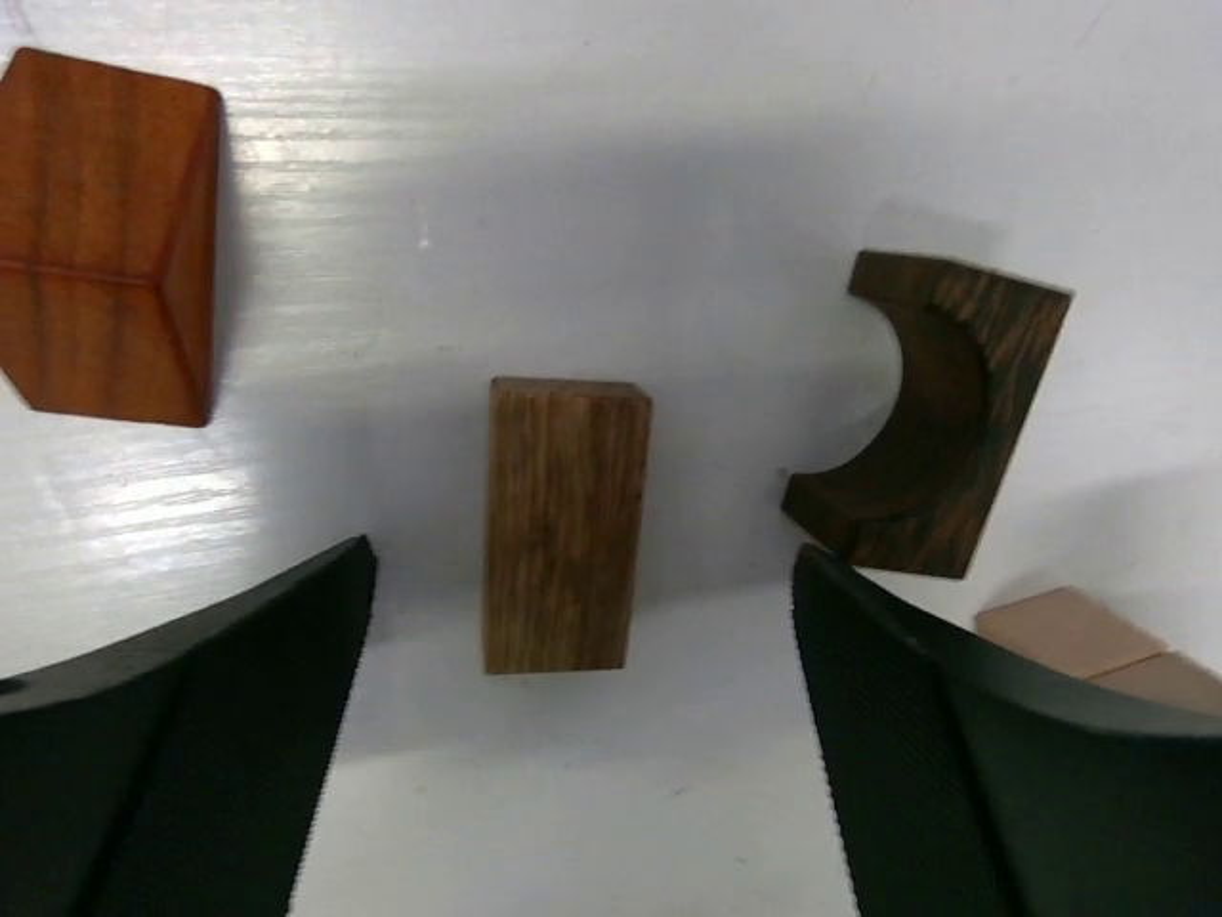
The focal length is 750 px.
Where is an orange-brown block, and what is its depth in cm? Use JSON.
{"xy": [104, 232], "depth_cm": 10.5}
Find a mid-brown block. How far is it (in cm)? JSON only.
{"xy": [564, 522], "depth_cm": 14.5}
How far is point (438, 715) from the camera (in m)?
0.168
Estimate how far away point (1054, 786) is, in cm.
6.1
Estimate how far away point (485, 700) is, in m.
0.170
